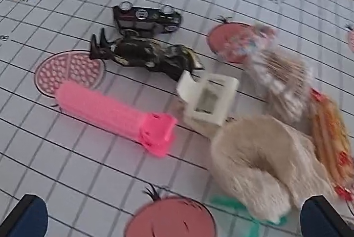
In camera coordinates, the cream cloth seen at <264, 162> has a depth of 0.220 m.
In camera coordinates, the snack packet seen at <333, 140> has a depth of 0.239 m.
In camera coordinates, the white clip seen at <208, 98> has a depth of 0.260 m.
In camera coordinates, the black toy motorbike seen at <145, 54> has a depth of 0.275 m.
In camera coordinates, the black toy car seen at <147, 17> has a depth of 0.300 m.
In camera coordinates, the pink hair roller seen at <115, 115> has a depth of 0.245 m.
